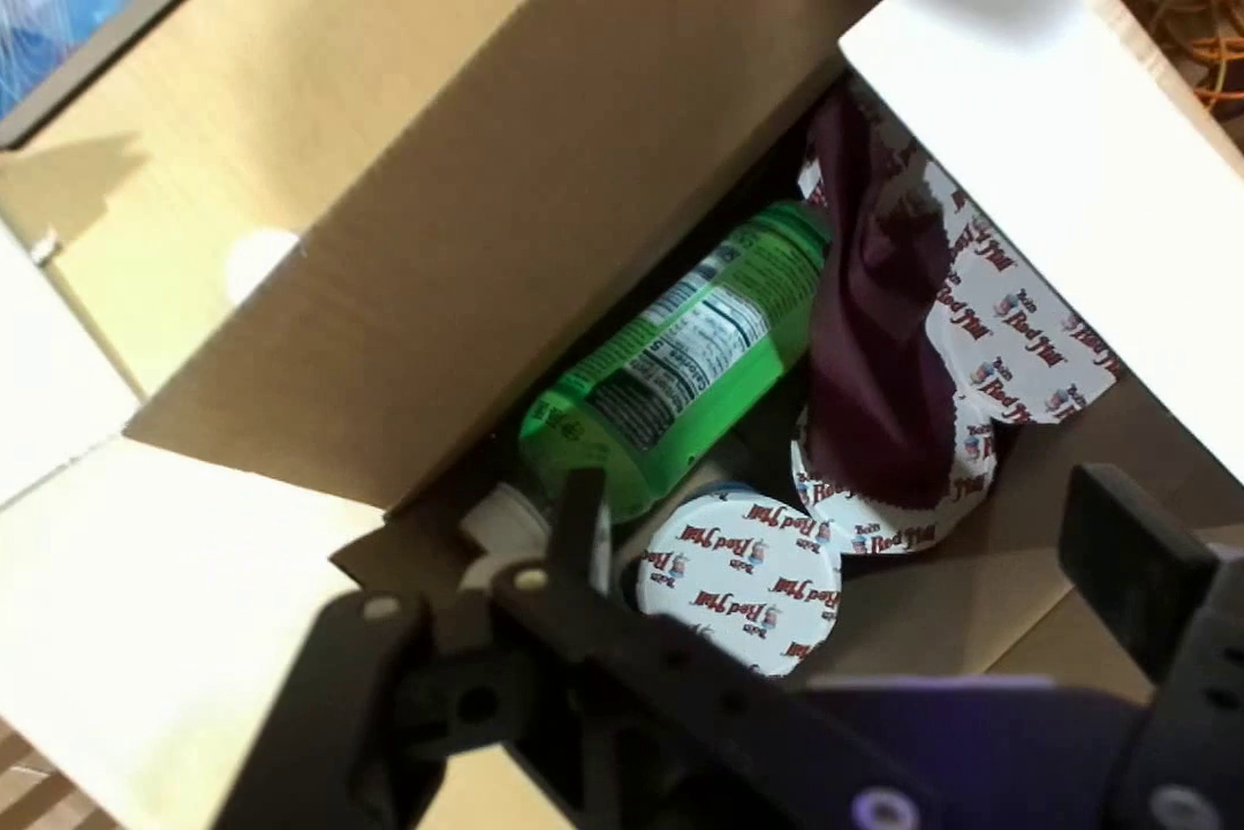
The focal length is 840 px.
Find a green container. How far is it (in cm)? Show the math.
Position in the image: (634, 413)
Endpoints: (643, 312), (737, 419)
Size in the image = √((737 − 643)² + (419 − 312)²) = 142 px
True size ≈ 5.9 cm
Distance from the camera = focal length × true size / size in the image = 840 × 5.9 / 142 = 34.9 cm
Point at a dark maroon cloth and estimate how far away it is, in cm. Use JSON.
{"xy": [879, 445], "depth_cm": 37.8}
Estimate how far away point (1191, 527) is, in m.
0.29
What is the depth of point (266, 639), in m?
0.50
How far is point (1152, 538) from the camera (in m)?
0.13
